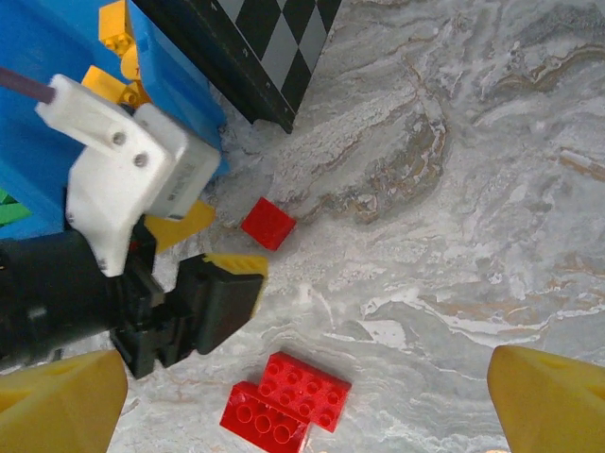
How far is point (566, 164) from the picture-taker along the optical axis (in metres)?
0.261

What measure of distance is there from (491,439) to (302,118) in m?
0.283

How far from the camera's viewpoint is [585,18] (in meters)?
0.274

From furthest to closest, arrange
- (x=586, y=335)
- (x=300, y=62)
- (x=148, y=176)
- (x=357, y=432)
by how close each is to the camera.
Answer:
(x=300, y=62) > (x=357, y=432) > (x=586, y=335) > (x=148, y=176)

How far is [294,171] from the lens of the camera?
0.321 metres

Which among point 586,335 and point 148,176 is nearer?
point 148,176

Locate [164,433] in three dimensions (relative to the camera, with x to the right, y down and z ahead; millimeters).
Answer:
(-119, 178, 314)

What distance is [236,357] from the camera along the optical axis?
0.308m

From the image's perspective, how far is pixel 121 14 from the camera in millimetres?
366

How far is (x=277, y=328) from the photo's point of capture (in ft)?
0.990

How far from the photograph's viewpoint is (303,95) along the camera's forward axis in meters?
0.331

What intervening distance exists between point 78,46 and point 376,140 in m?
0.338

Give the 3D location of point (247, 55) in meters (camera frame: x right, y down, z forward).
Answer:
(-0.037, -0.112, 0.238)

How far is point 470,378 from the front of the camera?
256mm

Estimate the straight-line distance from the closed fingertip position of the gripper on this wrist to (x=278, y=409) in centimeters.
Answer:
20.0

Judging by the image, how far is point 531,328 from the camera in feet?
0.821

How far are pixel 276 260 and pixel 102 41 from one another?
0.289m

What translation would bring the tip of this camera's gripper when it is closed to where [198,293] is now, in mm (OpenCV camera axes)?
(-55, -2, 93)

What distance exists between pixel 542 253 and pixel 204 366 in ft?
0.910

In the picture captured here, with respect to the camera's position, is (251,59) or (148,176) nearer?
(148,176)

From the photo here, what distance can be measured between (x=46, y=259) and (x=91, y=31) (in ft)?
1.137

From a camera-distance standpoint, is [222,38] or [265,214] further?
[265,214]

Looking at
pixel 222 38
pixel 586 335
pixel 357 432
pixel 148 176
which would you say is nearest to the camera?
pixel 148 176

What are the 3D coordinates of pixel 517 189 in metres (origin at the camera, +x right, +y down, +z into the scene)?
(0.156, -0.028, 0.268)

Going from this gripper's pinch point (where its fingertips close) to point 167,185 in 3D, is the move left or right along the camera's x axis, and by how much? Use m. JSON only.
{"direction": "left", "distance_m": 0.062}

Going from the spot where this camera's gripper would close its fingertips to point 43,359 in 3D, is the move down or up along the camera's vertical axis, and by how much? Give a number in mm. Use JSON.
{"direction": "down", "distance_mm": 25}

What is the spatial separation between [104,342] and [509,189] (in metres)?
0.376
